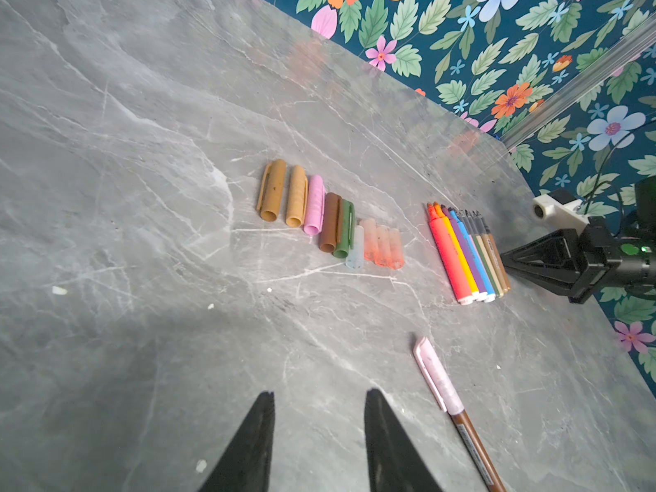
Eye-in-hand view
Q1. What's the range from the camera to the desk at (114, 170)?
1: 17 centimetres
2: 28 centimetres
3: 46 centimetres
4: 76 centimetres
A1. 1

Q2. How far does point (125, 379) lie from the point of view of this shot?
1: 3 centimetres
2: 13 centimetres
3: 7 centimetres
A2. 2

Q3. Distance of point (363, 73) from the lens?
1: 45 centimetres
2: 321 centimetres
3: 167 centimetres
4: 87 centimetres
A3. 1

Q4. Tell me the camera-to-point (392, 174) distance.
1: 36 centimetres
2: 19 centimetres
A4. 1

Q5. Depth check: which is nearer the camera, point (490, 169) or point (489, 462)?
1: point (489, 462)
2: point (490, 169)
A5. 1

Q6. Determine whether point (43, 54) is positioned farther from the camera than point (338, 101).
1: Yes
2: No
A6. 2

